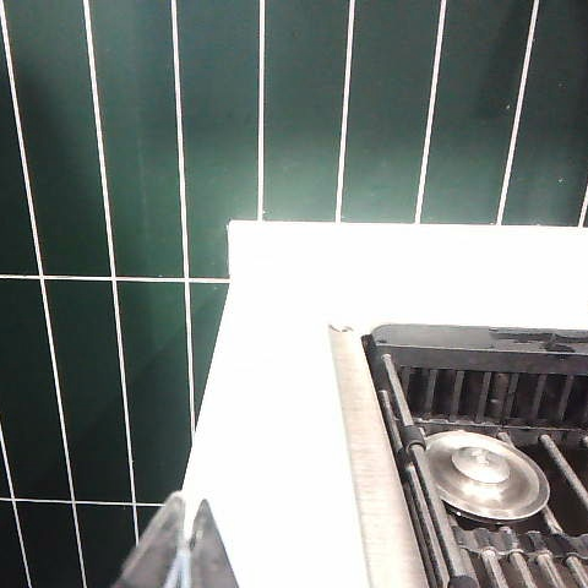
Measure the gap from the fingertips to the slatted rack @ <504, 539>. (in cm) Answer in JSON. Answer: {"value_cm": 31.0}
